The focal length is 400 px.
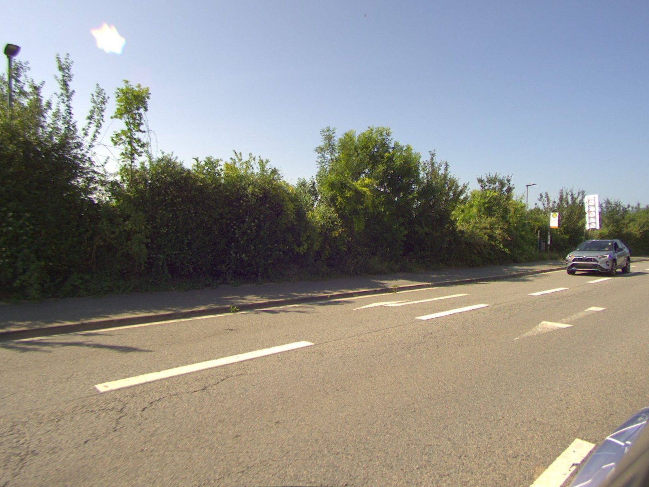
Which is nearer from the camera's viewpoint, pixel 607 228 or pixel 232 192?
pixel 232 192

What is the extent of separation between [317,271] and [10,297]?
8617mm

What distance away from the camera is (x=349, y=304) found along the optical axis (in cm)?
979

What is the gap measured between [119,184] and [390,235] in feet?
36.5

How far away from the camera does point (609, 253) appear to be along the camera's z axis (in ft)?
62.7

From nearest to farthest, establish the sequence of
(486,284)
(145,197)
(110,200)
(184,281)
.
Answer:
(110,200)
(145,197)
(184,281)
(486,284)

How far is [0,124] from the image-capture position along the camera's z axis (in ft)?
25.9

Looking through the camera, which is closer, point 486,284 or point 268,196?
point 268,196

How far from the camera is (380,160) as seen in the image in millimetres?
16884

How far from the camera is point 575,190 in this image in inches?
1408

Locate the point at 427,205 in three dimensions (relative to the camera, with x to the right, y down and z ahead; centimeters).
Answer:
(474, -168, 1911)

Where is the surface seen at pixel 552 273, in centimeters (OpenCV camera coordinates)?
(1079, 138, 1998)

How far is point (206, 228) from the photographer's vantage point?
11.1 meters

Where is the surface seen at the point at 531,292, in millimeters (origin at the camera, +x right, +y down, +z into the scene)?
(6203, 1416, 12647)

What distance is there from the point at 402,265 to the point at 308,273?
220 inches

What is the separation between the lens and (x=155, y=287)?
9.88 m

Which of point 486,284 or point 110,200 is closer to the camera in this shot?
point 110,200

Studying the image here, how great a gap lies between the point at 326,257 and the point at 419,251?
5.82 m

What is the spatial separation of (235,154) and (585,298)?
12540mm

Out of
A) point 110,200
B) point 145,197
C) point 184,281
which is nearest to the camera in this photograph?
point 110,200

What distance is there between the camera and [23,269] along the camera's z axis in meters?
7.92

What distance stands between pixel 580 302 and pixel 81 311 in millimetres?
11314

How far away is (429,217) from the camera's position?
19.2m
